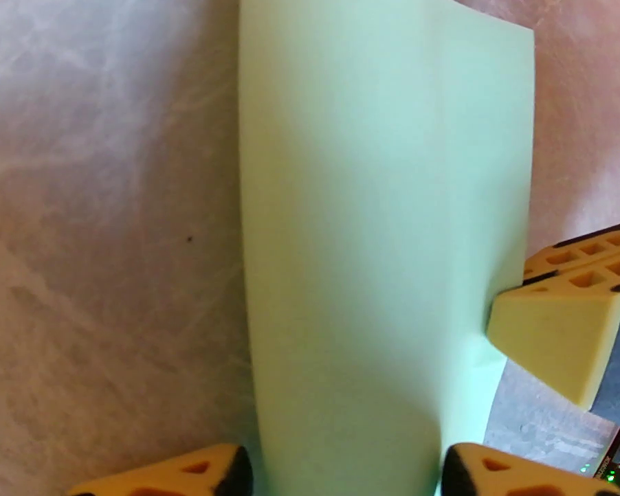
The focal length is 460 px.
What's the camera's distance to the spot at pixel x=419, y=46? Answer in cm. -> Close to 7.5 centimetres.
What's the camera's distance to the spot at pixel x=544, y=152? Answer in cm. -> Close to 17.3 centimetres.
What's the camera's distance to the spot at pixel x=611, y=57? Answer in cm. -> Close to 23.7 centimetres.
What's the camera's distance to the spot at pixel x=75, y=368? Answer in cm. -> Close to 7.4 centimetres.
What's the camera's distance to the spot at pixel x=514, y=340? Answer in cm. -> Close to 12.6 centimetres.
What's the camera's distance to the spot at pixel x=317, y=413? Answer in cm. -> Close to 8.1 centimetres.
